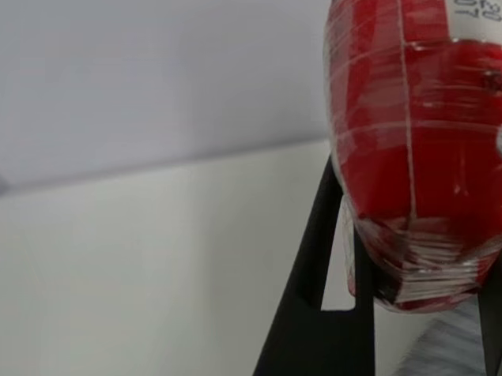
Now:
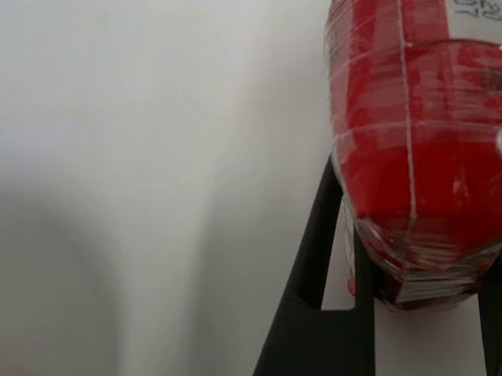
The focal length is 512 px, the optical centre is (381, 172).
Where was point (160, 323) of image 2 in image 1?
out of view
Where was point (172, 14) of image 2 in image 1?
[146, 303]
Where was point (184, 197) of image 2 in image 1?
out of view
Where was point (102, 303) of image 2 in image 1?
out of view
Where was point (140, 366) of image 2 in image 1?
out of view
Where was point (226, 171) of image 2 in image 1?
out of view
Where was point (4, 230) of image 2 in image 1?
out of view
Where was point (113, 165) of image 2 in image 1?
out of view
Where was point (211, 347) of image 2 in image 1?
out of view
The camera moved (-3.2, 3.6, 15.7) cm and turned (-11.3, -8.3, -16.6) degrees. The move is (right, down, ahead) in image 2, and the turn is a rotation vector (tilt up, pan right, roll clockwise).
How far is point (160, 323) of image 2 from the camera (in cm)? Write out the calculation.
Match in image 1: out of view, so can't triangulate
Depth by eye ≈ 13.6 cm
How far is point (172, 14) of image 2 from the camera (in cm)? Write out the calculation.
Match in image 1: (146, 303)
Lens distortion: small
Without the rotation = (146, 303) rotated by (11.3, 8.3, 16.6) degrees = (222, 140)
Disparity in y = 140 - 14 = 126 px
Pixels from centre = 140 - 172 = -32 px
Depth = (focal length * move down - pixels from centre * move ahead) / disparity = (512 * 3.6 - (-32) * 15.7) / 126 = (1843.2 - (-502.4)) / 126 = 2345.6 / 126 = 18.6 cm
